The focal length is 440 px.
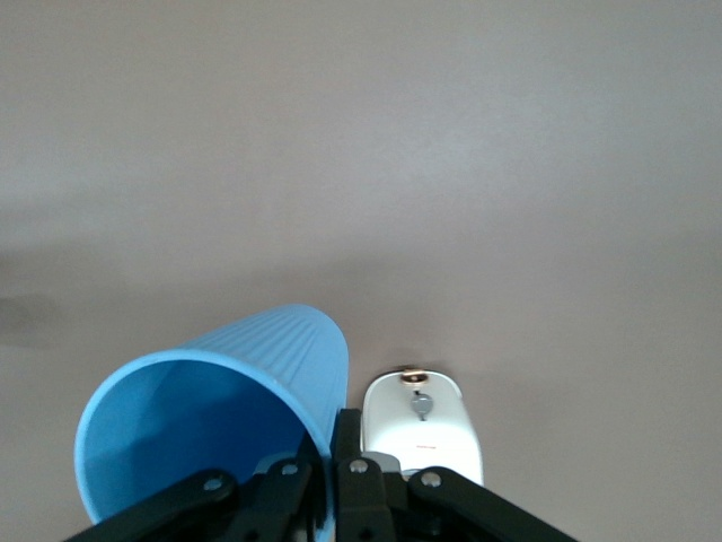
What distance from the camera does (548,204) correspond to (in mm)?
576

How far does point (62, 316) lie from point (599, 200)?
2.531 ft

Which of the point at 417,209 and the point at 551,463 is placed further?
the point at 551,463

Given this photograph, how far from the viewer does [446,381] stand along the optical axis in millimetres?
593

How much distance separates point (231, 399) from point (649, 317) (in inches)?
23.81

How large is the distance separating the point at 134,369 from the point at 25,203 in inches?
24.89

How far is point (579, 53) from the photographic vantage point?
54.2 centimetres

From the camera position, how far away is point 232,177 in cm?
58.8

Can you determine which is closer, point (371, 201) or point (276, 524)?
point (276, 524)

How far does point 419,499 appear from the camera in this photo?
105mm

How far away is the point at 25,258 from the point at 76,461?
2.085ft

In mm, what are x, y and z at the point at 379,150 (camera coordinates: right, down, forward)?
(21, -160, 574)

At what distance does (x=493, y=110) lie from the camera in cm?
55.9

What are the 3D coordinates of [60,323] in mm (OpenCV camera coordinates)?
(-446, 75, 636)

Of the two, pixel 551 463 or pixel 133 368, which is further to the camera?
pixel 551 463

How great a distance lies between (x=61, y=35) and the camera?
1.847ft

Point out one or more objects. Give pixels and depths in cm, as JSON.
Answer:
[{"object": "cup", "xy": [214, 435], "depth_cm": 18.1}]

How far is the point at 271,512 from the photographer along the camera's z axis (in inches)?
3.66
